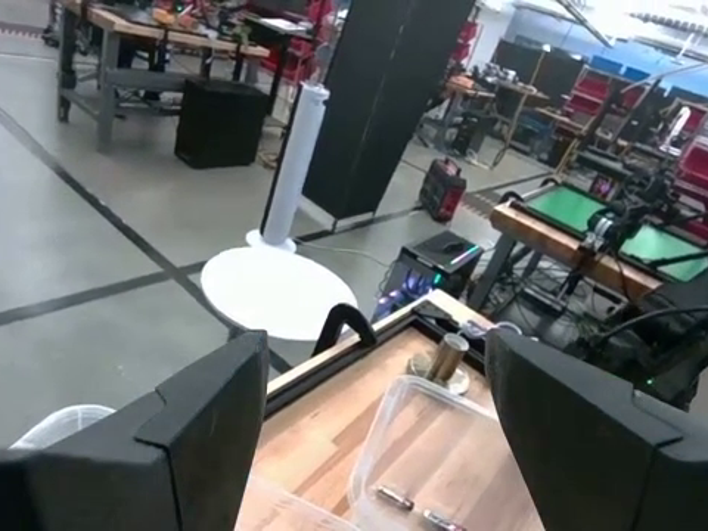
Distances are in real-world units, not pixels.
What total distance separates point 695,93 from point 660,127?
0.446 metres

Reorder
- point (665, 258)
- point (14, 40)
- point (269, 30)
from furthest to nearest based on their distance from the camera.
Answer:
point (14, 40)
point (269, 30)
point (665, 258)

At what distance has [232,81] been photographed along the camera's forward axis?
3.670 m

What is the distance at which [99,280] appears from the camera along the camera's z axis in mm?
2119

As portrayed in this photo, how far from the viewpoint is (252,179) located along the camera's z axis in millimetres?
3737

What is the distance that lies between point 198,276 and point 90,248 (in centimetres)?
53.8

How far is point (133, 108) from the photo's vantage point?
365.9cm

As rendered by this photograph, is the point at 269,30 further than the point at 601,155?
Yes

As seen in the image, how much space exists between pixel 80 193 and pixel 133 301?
1072 mm

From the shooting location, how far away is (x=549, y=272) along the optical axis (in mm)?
3031

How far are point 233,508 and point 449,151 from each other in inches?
239.47

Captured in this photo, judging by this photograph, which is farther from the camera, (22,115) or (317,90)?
(22,115)

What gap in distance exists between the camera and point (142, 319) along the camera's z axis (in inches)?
78.21

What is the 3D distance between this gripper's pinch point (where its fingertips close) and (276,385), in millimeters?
542

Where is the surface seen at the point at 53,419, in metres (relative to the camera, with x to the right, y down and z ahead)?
(-0.211, 0.108, 0.326)

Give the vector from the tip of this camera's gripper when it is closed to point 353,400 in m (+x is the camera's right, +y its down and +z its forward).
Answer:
(-0.009, 0.166, 0.548)

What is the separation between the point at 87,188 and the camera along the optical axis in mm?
2802

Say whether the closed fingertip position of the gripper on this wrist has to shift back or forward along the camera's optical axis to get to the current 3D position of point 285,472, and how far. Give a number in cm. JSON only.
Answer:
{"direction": "forward", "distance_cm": 41.7}

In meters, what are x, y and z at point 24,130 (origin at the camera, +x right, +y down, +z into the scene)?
(-2.265, -0.927, 3.195)

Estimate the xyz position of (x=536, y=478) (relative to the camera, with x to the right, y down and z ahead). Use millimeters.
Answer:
(33, 39, 86)

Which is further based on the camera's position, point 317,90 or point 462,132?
point 462,132

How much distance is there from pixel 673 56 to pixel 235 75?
13.389ft

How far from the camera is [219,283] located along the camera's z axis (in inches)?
45.81

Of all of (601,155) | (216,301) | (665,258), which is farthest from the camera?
(601,155)

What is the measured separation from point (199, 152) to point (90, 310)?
191.9cm

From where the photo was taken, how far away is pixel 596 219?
5.453 ft

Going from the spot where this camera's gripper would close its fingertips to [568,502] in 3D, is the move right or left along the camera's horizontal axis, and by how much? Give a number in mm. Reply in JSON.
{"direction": "right", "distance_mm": 27}
